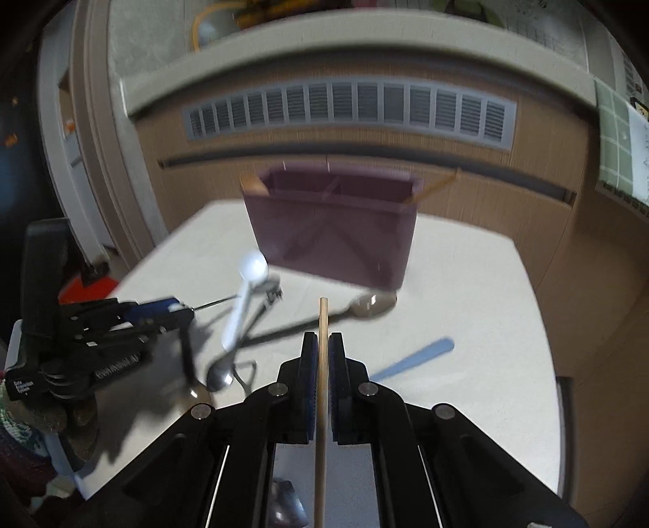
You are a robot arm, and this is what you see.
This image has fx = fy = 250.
Does the white tabletop @ column 467, row 293 lie beyond 0.33 metres of the camera? Return a boolean.

False

Tell me the distance from the viewpoint to the spot at column 267, row 72. Tell me briefly.

Close to 0.30 metres.

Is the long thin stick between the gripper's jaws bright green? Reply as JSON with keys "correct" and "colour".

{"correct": false, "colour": "light tan"}

which is nearer, the purple utensil holder @ column 333, row 228 or the vent grille @ column 353, row 110
Answer in a sentence.

It's the purple utensil holder.

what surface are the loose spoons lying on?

A white tabletop

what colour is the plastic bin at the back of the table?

Dark purple

